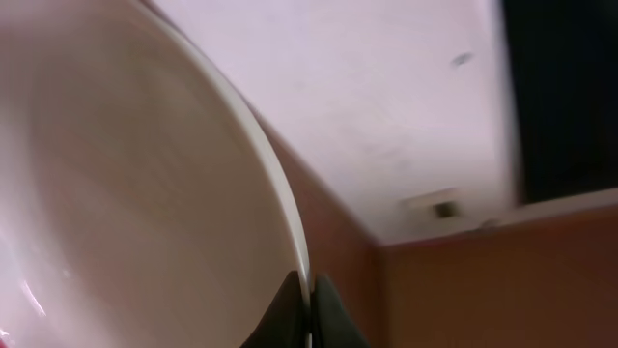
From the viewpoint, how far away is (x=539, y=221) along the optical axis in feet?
2.588

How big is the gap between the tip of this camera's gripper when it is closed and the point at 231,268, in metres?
0.033

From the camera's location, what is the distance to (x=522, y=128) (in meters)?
0.558

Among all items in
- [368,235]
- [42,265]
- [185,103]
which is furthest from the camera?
[368,235]

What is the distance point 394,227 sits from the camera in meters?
0.843

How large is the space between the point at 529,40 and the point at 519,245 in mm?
563

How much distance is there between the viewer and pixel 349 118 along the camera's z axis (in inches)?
21.63

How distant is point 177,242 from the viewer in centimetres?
12.0

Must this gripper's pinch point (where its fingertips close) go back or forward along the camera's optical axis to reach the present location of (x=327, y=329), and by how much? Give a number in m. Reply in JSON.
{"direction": "back", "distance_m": 0.034}

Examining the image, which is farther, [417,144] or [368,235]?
[368,235]

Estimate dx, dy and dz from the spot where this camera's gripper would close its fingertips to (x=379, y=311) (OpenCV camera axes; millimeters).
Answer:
(208, 361, 796)

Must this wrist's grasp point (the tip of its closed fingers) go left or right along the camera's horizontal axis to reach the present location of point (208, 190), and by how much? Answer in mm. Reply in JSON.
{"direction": "left", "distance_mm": 34}

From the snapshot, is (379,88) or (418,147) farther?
(418,147)

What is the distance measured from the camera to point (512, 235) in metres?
0.809

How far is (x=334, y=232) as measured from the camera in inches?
30.15

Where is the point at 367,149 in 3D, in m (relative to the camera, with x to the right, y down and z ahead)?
(0.119, -0.045, 0.610)

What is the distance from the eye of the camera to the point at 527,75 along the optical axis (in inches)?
18.70

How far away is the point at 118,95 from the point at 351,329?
11.0 centimetres

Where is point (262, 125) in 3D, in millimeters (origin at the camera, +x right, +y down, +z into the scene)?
(-80, -86, 568)

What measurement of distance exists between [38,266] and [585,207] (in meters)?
1.006

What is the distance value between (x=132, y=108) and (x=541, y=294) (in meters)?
0.904

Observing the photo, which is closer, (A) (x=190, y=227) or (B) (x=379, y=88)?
(A) (x=190, y=227)

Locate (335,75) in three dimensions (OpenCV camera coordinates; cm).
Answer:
(4.5, -14.9, 48.3)

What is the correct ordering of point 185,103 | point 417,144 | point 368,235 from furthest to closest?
point 368,235 > point 417,144 > point 185,103

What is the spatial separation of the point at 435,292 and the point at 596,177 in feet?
1.472

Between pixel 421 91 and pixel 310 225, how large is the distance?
33.9 centimetres

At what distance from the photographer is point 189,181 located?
0.111m
